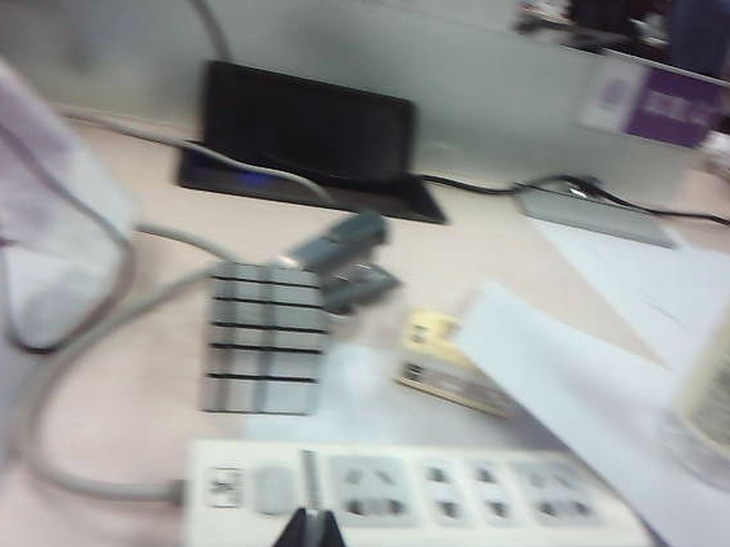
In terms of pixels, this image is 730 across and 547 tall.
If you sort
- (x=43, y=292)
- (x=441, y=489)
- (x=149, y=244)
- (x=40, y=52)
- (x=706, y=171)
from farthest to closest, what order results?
(x=706, y=171), (x=40, y=52), (x=149, y=244), (x=43, y=292), (x=441, y=489)

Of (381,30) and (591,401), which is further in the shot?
(381,30)

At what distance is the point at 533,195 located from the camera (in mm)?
704

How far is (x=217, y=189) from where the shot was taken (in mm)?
530

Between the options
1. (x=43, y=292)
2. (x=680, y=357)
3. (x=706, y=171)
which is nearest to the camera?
(x=43, y=292)

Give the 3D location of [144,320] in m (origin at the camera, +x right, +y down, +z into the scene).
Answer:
(-0.133, 0.029, 0.357)

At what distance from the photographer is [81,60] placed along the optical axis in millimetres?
588

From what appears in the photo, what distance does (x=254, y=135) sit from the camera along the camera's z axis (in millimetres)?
606

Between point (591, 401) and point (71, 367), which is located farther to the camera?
point (591, 401)

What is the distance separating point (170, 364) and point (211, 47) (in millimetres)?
390

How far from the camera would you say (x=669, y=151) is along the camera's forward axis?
2.473ft

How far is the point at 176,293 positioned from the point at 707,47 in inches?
140.93

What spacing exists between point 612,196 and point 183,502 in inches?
26.39

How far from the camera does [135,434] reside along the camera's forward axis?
28.4 centimetres

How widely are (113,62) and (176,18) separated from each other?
0.079 metres

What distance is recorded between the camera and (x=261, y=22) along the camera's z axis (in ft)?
1.959

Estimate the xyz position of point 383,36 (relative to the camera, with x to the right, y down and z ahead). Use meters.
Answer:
(0.019, -0.249, 0.626)

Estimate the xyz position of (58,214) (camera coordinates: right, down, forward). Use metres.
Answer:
(-0.186, -0.036, 0.363)

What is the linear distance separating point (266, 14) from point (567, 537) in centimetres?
53.9

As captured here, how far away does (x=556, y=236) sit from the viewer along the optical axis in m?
0.626

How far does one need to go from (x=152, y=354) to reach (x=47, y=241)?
0.306 ft

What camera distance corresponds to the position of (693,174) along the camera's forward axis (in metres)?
1.005

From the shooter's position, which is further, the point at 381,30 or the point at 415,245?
the point at 381,30
